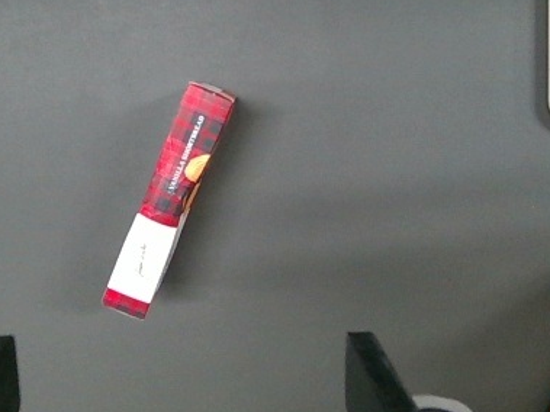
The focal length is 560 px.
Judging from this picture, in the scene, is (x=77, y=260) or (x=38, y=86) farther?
(x=77, y=260)

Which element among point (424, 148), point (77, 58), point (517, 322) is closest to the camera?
point (77, 58)

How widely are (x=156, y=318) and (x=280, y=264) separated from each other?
0.463ft

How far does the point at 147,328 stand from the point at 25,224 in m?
0.164

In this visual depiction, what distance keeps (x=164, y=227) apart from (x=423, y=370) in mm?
320

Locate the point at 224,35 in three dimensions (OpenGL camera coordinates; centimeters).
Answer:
(-4.9, 16.2, -52.3)

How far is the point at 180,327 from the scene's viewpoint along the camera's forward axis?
581 mm

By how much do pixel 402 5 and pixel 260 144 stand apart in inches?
7.37

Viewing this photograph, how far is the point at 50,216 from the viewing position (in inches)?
21.63

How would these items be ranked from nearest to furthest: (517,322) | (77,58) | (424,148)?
(77,58), (424,148), (517,322)

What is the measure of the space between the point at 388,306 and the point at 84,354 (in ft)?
1.035

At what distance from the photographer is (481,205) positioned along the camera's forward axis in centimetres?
57.5

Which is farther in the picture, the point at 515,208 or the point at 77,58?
the point at 515,208

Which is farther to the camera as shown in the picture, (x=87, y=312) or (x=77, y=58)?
(x=87, y=312)

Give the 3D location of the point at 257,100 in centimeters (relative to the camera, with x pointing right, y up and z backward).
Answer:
(-1.7, 10.2, -53.8)

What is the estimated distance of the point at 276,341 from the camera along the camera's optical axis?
1.946 ft

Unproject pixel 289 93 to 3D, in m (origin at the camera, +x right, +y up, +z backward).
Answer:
(0.013, 0.108, -0.538)

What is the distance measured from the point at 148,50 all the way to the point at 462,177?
329 millimetres

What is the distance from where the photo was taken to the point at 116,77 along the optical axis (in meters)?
0.524

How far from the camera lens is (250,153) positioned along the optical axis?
0.549m

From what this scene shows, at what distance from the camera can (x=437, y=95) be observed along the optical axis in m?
0.548

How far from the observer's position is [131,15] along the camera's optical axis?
51.3 centimetres

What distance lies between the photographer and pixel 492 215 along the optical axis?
0.578 m
